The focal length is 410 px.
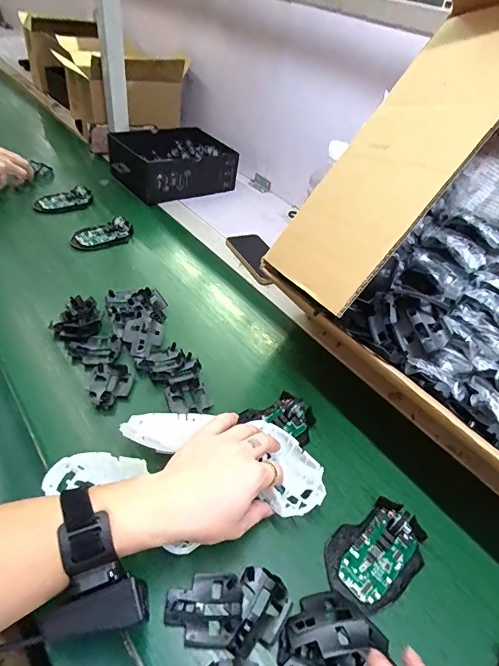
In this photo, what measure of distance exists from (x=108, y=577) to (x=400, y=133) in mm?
486

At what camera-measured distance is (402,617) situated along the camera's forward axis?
0.370 metres

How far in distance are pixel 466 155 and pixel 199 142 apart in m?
0.775

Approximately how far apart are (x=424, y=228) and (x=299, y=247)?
0.146 m

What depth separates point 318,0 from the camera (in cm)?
100.6

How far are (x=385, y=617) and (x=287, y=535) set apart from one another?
109 millimetres

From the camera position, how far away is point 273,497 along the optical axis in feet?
1.321

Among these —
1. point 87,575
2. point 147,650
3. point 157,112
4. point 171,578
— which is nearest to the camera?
point 87,575

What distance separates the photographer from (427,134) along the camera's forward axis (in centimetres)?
39.3

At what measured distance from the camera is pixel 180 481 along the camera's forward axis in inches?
13.63

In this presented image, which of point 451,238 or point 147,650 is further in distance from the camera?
point 451,238

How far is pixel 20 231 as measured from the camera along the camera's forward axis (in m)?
0.755

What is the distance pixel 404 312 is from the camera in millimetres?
441

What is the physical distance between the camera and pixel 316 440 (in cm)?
49.6

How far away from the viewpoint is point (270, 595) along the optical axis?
0.368 m

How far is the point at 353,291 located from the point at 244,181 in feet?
2.328

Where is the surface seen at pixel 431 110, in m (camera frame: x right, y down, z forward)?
(0.180, -0.220, 0.401)

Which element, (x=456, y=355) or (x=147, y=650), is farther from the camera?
(x=456, y=355)

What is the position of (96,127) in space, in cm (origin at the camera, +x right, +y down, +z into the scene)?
(-34.7, -46.5, 92.2)

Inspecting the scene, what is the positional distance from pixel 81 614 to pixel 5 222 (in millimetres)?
714

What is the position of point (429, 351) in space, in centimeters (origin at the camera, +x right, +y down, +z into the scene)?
(18.5, 1.9, 41.8)

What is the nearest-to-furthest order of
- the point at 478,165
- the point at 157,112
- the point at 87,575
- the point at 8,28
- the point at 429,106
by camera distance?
the point at 87,575 → the point at 429,106 → the point at 478,165 → the point at 157,112 → the point at 8,28

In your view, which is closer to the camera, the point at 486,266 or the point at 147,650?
the point at 147,650
